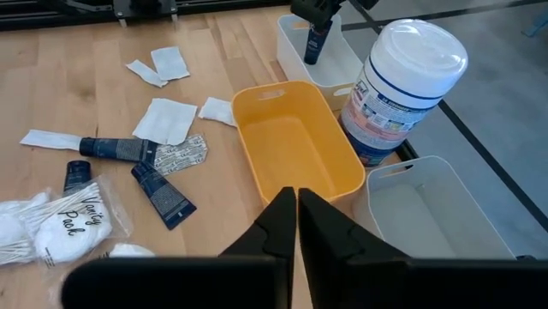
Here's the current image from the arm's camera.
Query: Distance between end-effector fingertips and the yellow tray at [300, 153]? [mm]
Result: Roughly 362 millimetres.
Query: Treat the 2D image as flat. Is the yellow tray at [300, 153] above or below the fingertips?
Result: Above.
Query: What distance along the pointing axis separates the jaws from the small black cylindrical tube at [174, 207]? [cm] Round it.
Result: Roughly 24 centimetres.
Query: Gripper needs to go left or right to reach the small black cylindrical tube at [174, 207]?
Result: Left.
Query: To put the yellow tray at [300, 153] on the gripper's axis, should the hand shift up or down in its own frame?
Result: Down.
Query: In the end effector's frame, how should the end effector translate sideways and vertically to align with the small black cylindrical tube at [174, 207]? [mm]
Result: 149 millimetres to the left / 153 millimetres down.
